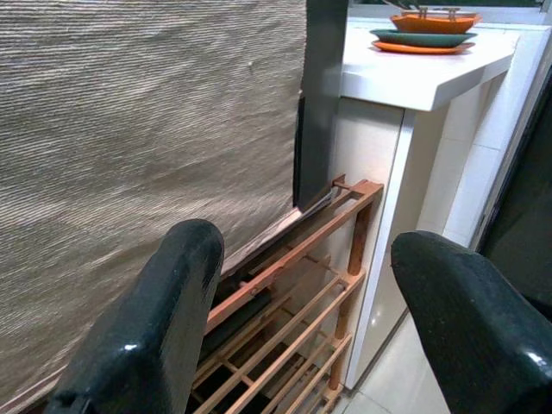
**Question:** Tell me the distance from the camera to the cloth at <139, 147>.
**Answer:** 8.6 inches

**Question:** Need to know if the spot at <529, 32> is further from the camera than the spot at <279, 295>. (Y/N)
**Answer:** Y

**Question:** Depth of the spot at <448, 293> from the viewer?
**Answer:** 2.9 inches

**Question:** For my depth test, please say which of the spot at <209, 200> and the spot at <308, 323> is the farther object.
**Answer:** the spot at <308, 323>

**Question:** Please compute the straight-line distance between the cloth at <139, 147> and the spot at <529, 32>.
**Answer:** 37.2 inches

